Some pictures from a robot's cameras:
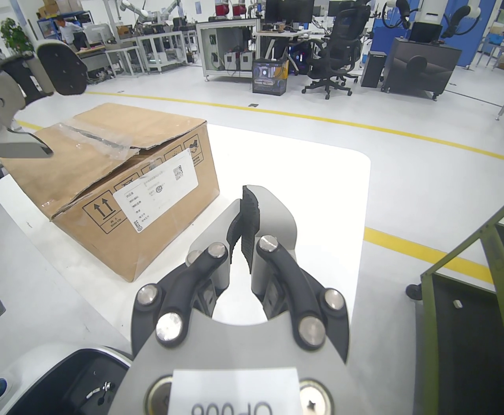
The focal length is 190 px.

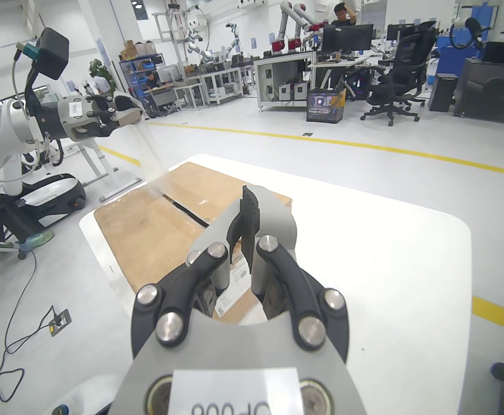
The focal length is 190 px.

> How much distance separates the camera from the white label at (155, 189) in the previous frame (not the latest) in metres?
Measured from the camera, the white label at (155, 189) in the previous frame (not the latest) is 0.27 metres away.
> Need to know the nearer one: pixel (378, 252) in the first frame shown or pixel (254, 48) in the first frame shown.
For pixel (378, 252) in the first frame shown versus pixel (254, 48) in the first frame shown, closer to the camera is pixel (378, 252) in the first frame shown.
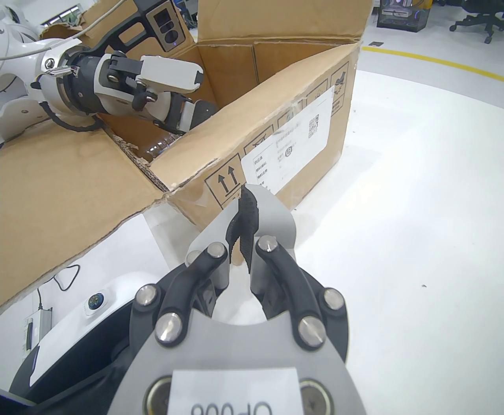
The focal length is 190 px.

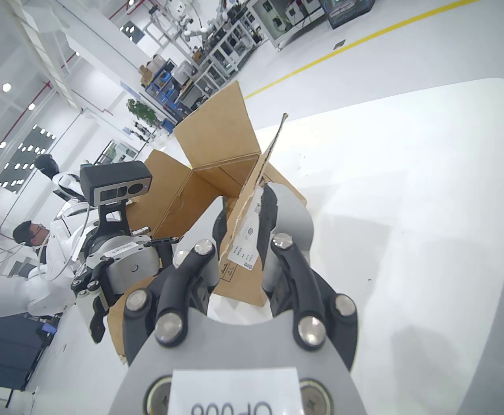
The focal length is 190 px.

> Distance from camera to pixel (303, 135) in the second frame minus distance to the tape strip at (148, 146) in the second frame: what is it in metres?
The difference in camera distance, pixel (303, 135) in the second frame minus the tape strip at (148, 146) in the second frame, is 2.12 metres.
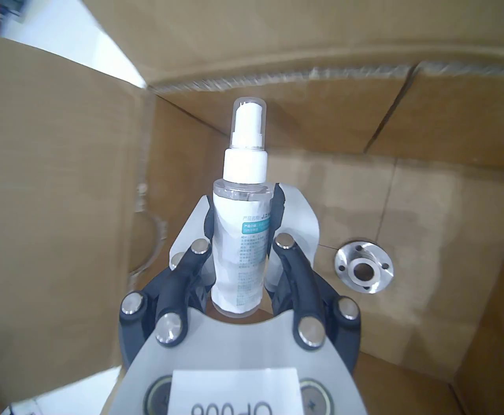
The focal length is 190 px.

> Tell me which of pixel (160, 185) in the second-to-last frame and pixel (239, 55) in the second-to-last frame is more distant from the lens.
Out of pixel (160, 185) in the second-to-last frame and pixel (239, 55) in the second-to-last frame, the one further from the camera is pixel (239, 55) in the second-to-last frame.
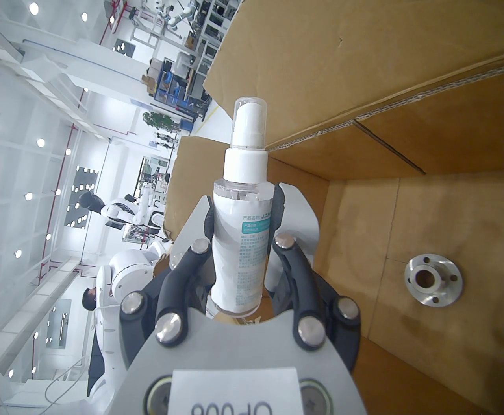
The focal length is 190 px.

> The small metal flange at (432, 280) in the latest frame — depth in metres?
Looking through the camera, the small metal flange at (432, 280) in the latest frame is about 0.18 metres away.
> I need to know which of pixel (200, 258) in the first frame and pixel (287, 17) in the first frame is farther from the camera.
Given pixel (200, 258) in the first frame and pixel (287, 17) in the first frame, the farther one from the lens is pixel (287, 17) in the first frame.
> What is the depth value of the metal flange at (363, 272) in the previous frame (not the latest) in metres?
The z-distance from the camera to the metal flange at (363, 272) in the previous frame (not the latest) is 0.19 metres.
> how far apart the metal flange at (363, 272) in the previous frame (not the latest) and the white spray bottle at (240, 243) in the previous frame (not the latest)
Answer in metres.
As the crow flies, the metal flange at (363, 272) in the previous frame (not the latest) to the white spray bottle at (240, 243) in the previous frame (not the latest) is 0.16 metres.
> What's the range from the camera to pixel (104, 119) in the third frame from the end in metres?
The depth of pixel (104, 119) in the third frame from the end is 6.49 metres.
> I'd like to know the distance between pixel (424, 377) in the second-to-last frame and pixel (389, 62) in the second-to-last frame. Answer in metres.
A straight line from pixel (424, 377) in the second-to-last frame to pixel (389, 62) in the second-to-last frame would be 0.29 metres long.
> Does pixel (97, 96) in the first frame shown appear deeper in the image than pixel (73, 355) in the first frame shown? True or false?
True
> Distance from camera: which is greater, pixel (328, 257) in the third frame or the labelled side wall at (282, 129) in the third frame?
In terms of distance to the camera, between pixel (328, 257) in the third frame and the labelled side wall at (282, 129) in the third frame the larger belongs to pixel (328, 257) in the third frame.
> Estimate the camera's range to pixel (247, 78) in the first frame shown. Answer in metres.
In camera coordinates, pixel (247, 78) in the first frame shown has a depth of 3.48 metres.
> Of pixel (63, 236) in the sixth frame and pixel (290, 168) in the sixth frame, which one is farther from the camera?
Of the pair pixel (290, 168) in the sixth frame and pixel (63, 236) in the sixth frame, the one farther out is pixel (63, 236) in the sixth frame.
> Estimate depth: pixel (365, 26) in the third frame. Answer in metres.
The camera sees pixel (365, 26) in the third frame at a depth of 0.17 metres.
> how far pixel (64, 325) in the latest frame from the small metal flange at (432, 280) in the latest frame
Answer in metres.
The distance from pixel (64, 325) in the latest frame to the small metal flange at (432, 280) in the latest frame is 8.50 metres.
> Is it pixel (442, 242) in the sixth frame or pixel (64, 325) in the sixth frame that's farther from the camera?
Between pixel (442, 242) in the sixth frame and pixel (64, 325) in the sixth frame, the object deeper in the scene is pixel (64, 325) in the sixth frame.
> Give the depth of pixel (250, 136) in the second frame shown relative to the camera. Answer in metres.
Seen from the camera, pixel (250, 136) in the second frame shown lies at a depth of 2.73 metres.
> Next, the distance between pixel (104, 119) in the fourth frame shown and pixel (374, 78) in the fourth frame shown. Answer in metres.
From pixel (104, 119) in the fourth frame shown to pixel (374, 78) in the fourth frame shown it is 8.05 metres.
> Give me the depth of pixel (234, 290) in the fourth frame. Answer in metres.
In camera coordinates, pixel (234, 290) in the fourth frame has a depth of 0.30 metres.
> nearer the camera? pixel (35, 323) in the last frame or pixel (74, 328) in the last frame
Of pixel (35, 323) in the last frame and pixel (74, 328) in the last frame, the one in front from the camera's view is pixel (35, 323) in the last frame.
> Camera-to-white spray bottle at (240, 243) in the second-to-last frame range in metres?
The depth of the white spray bottle at (240, 243) in the second-to-last frame is 0.12 metres.
